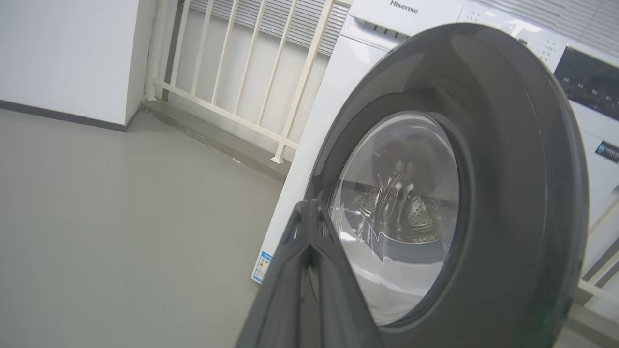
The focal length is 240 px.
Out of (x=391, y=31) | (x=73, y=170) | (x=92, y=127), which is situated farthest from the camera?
(x=92, y=127)

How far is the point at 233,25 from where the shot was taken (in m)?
1.300

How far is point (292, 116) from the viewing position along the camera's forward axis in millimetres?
1283

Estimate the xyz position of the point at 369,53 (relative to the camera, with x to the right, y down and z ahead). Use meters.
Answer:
(0.118, -0.225, 0.462)

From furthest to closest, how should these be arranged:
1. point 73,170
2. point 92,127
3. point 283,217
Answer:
point 92,127 → point 73,170 → point 283,217

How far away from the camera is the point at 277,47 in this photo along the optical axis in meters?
1.260

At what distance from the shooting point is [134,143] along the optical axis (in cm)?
123.7

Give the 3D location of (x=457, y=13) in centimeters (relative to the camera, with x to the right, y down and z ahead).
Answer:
(27.4, -28.7, 42.4)

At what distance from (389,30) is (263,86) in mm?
1002

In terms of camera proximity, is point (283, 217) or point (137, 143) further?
point (137, 143)

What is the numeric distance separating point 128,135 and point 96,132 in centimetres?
14.2

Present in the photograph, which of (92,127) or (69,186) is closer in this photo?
(69,186)

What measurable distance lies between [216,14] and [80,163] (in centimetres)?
102.7

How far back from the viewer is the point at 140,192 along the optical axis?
2.921 ft

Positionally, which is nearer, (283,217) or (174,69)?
(283,217)

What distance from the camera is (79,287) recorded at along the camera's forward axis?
505 millimetres

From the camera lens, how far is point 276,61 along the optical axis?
1.265 meters

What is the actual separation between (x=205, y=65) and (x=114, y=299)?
131.0cm

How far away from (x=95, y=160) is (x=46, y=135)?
1.018 ft

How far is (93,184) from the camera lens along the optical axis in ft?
2.719

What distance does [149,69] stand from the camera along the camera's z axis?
4.780 feet

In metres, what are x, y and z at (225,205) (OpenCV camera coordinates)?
(-0.359, 0.160, 1.001)

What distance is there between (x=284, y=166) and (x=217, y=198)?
450 mm
